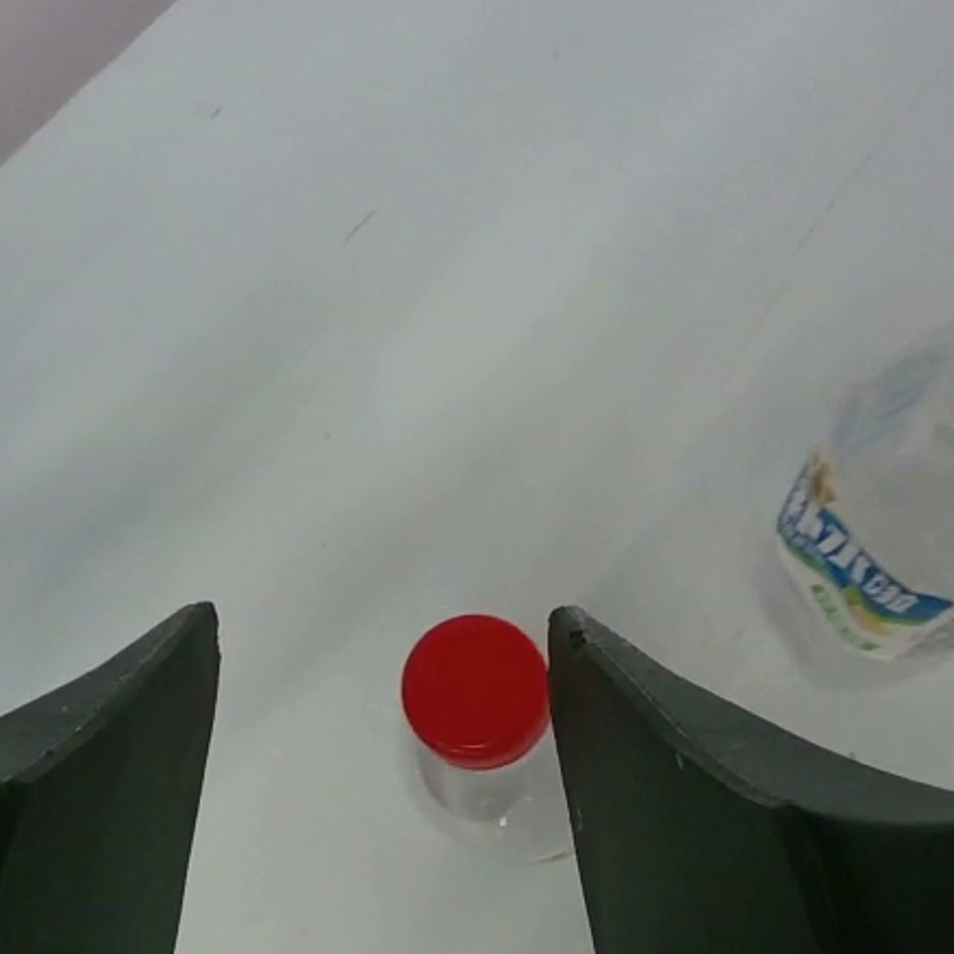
If the camera were pointing due north, would the blue-capped bottle at (926, 520) be west or east of the red cap at (477, 672)?
East.
For an arm entering from the left edge of the camera's view, which of the red cap at (477, 672) or the blue-capped bottle at (926, 520) is first in line?
The red cap.
If you convert top-origin pixel y to y-up coordinates using y' = height - y, which has the larger y', the blue-capped bottle at (926, 520) or the red cap at (477, 672)?
The blue-capped bottle.
